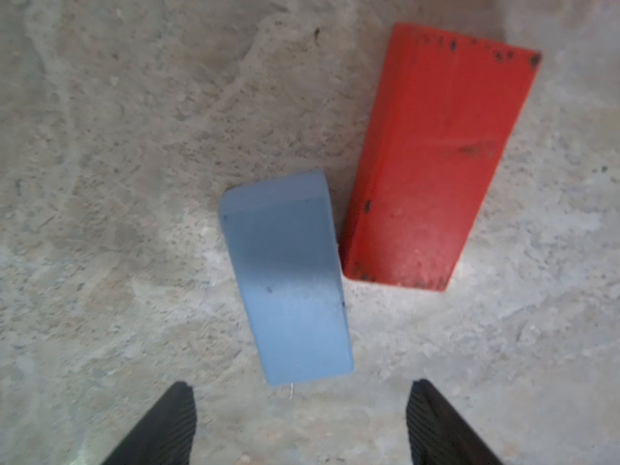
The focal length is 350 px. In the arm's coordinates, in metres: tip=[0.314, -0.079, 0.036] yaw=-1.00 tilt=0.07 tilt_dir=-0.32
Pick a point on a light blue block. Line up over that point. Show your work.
Light blue block: pixel (287, 282)
Where the gripper would land: (301, 357)
Gap right in the image ≈ -0.004 m
Gap up in the image ≈ 0.027 m
Image right, in the arm's axes = (cos(yaw), sin(yaw)) = (cos(-1.00), sin(-1.00)) = (0.540, -0.841)
Image up, in the arm's axes = (-sin(yaw), cos(yaw)) = (0.841, 0.540)
Move = gap right * image right + gap up * image up = -0.004 * (0.540, -0.841) + 0.027 * (0.841, 0.540) = (0.021, 0.018) m
Goal = tip + move = (0.314, -0.079) + (0.021, 0.018) = (0.335, -0.061) m
Length of the move = sqrt(0.021^2 + 0.018^2) = 0.028 m
Lined up already (within 0.02 m)? 0.028 >= 0.02, so no
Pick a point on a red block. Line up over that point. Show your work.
Red block: pixel (430, 157)
Where the gripper would land: (301, 357)
Gap right in the image ≈ 0.029 m
Gap up in the image ≈ 0.058 m
Image right, in the arm's axes = (cos(yaw), sin(yaw)) = (cos(-1.00), sin(-1.00)) = (0.540, -0.841)
Image up, in the arm's axes = (-sin(yaw), cos(yaw)) = (0.841, 0.540)
Move = gap right * image right + gap up * image up = 0.029 * (0.540, -0.841) + 0.058 * (0.841, 0.540) = (0.064, 0.007) m
Goal = tip + move = (0.314, -0.079) + (0.064, 0.007) = (0.378, -0.072) m
Length of the move = sqrt(0.064^2 + 0.007^2) = 0.064 m
Lined up already (within 0.02 m)? 0.064 >= 0.02, so no
